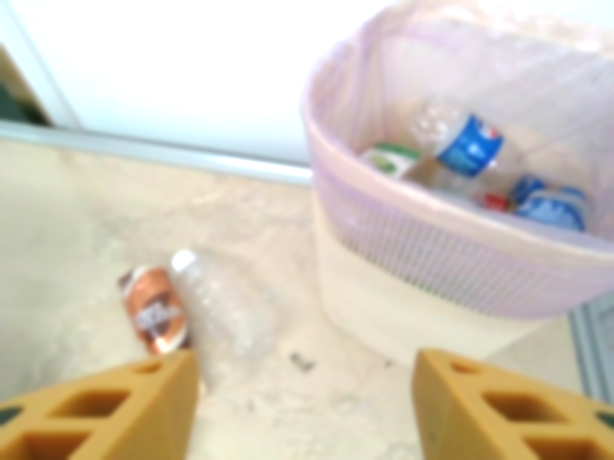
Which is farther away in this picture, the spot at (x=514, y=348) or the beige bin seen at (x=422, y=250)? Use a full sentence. In this photo, of the spot at (x=514, y=348) and the beige bin seen at (x=422, y=250), the more distant one is the spot at (x=514, y=348).
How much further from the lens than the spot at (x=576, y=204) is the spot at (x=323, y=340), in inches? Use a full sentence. Seen from the camera, the spot at (x=323, y=340) lies further off than the spot at (x=576, y=204) by about 6.6 inches.
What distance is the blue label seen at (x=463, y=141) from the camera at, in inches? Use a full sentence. The depth at the blue label seen at (x=463, y=141) is 14.9 inches.
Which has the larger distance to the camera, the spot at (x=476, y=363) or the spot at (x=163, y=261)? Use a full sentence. In this photo, of the spot at (x=476, y=363) and the spot at (x=163, y=261), the more distant one is the spot at (x=163, y=261).
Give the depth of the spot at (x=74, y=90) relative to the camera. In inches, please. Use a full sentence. Seen from the camera, the spot at (x=74, y=90) lies at a depth of 27.2 inches.
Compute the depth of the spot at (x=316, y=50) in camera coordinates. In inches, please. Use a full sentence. Looking through the camera, the spot at (x=316, y=50) is about 20.8 inches away.
